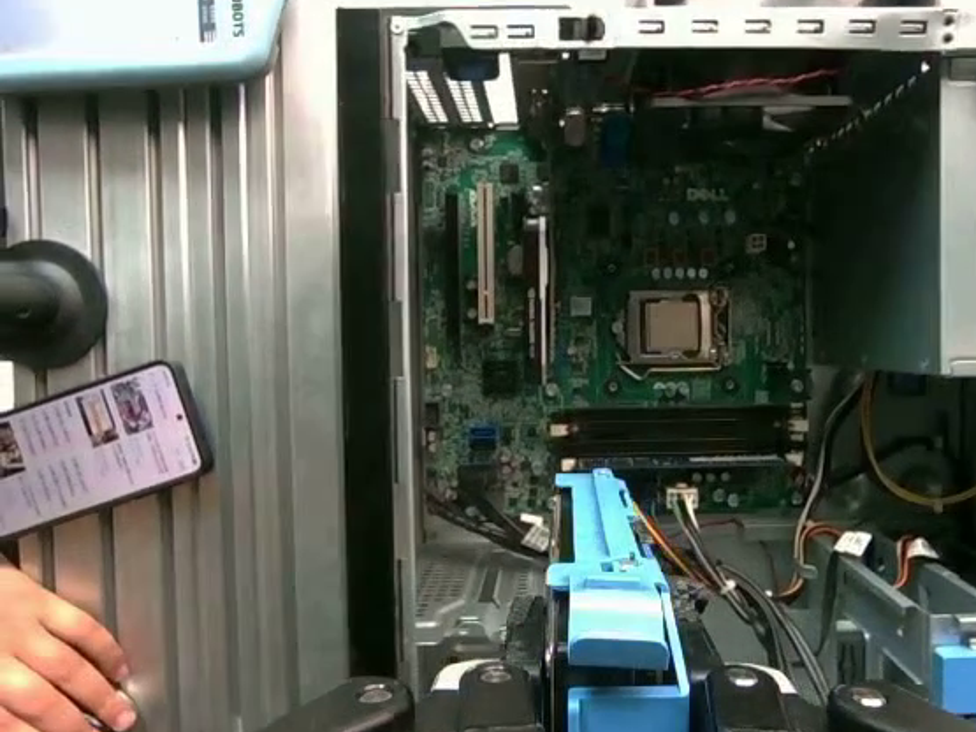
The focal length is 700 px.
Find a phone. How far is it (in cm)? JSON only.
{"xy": [118, 439], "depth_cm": 44.0}
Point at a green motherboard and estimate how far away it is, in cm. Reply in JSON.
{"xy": [591, 284], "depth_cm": 44.1}
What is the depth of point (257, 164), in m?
0.450
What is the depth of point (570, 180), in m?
0.439
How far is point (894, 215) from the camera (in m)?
0.345
